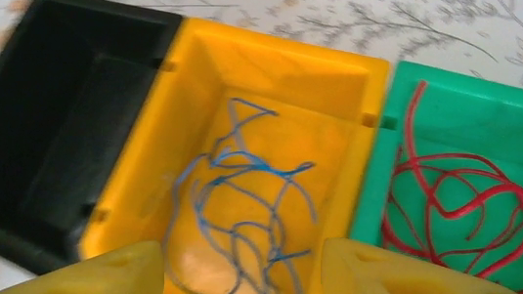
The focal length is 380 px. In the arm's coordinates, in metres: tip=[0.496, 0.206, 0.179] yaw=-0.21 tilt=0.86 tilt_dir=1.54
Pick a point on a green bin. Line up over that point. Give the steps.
Green bin: pixel (376, 201)
Where the gripper would land: (293, 267)
Error right in the picture ≈ 0.046 m
Error up in the picture ≈ 0.026 m
Picture right, in the arm's axes = (cos(yaw), sin(yaw)) = (cos(-0.21), sin(-0.21)) = (0.978, -0.208)
Picture up, in the arm's axes = (-sin(yaw), cos(yaw)) = (0.208, 0.978)
Move = error right × picture right + error up × picture up = 0.046 × (0.978, -0.208) + 0.026 × (0.208, 0.978) = (0.050, 0.016) m
New position = tip + move = (0.496, 0.206) + (0.050, 0.016) = (0.546, 0.222) m
Length of the move = √(0.050² + 0.016²) = 0.052 m
Lined up already (within 0.02 m)? 0.052 ≥ 0.02, so no
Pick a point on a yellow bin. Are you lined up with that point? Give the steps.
Yellow bin: pixel (352, 87)
Where the gripper would land: (293, 267)
Error right in the picture ≈ 0.044 m
Error up in the picture ≈ 0.091 m
Picture right, in the arm's axes = (cos(yaw), sin(yaw)) = (cos(-0.21), sin(-0.21)) = (0.978, -0.208)
Picture up, in the arm's axes = (-sin(yaw), cos(yaw)) = (0.208, 0.978)
Move = error right × picture right + error up × picture up = 0.044 × (0.978, -0.208) + 0.091 × (0.208, 0.978) = (0.062, 0.080) m
New position = tip + move = (0.496, 0.206) + (0.062, 0.080) = (0.558, 0.286) m
Length of the move = √(0.062² + 0.080²) = 0.101 m
Lined up (within 0.02 m)? 0.101 ≥ 0.02, so no
